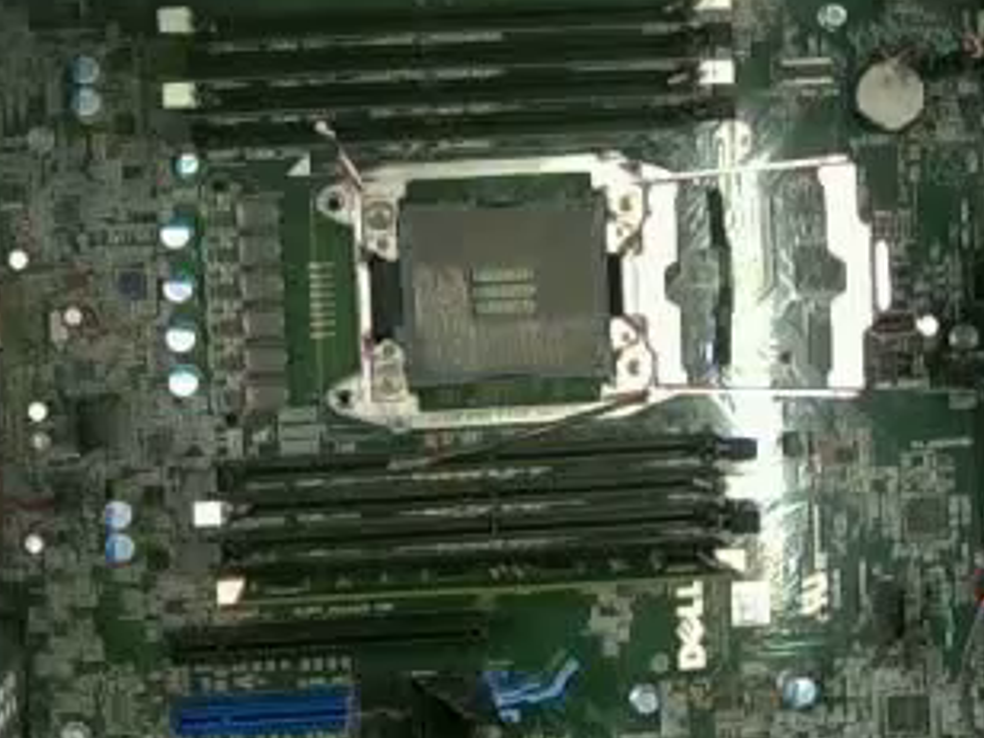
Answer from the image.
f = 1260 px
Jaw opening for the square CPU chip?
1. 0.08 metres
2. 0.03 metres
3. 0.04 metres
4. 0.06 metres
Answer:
4
